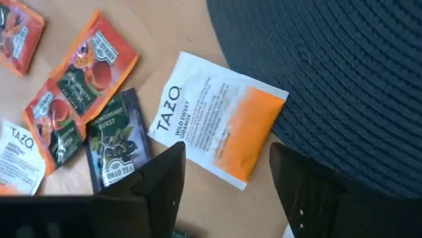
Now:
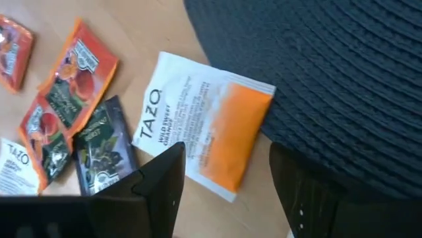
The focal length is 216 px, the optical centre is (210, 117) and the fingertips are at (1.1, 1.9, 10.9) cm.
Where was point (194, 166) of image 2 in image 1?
[210, 158]
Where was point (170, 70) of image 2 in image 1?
[191, 70]
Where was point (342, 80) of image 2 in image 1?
[343, 93]
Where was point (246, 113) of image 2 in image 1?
[261, 114]
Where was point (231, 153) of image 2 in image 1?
[245, 147]
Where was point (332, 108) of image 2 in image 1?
[334, 115]
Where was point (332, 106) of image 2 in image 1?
[334, 114]
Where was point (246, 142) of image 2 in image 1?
[258, 139]
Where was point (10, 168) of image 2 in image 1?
[12, 152]
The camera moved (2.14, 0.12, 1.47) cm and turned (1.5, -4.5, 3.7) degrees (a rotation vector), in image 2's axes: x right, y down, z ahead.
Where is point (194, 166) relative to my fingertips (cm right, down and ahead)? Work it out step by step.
Match in image 1: (210, 158)
Lens distortion: small
Without the rotation = (210, 158) rotated by (-1.5, 4.5, -3.7) degrees = (230, 163)
Shift in x = 230 - 194 = 36 px
Pixels from centre = 230 - 210 = 20 px
Depth = (focal length · move right - pixels from centre · move ahead) / shift = (216 · 2.14 - 20 · 1.47) / 36 = (462.24 - 29.4) / 36 = 432.84 / 36 = 12.0 cm
Right of the camera = (x - centre x) · depth / focal length = (194 - 210) · 12.0 / 216 = -0.9 cm
Down from the camera = (y - centre y) · depth / focal length = (166 - 117) · 12.0 / 216 = 2.7 cm
From the fingertips = (right, down, depth) - fingertips = (-0.9, 2.7, 12.0) - (1.1, 1.9, 10.9) = (-2.0, 0.8, 1.1) cm
Between the fingers? maybe
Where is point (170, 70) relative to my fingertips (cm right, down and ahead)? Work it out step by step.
Match in image 1: (191, 70)
Lens distortion: small
Without the rotation = (191, 70) rotated by (-1.5, 4.5, -3.7) degrees = (205, 77)
Shift in x = 205 - 170 = 35 px
Pixels from centre = 205 - 210 = -5 px
Depth = (focal length · move right - pixels from centre · move ahead) / shift = (216 · 2.14 - (-5) · 1.47) / 35 = (462.24 - (-7.35)) / 35 = 469.59 / 35 = 13.4 cm
Right of the camera = (x - centre x) · depth / focal length = (170 - 210) · 13.4 / 216 = -2.5 cm
Down from the camera = (y - centre y) · depth / focal length = (70 - 117) · 13.4 / 216 = -2.9 cm
From the fingertips = (right, down, depth) - fingertips = (-2.5, -2.9, 13.4) - (1.1, 1.9, 10.9) = (-3.6, -4.8, 2.5) cm
Between the fingers? no
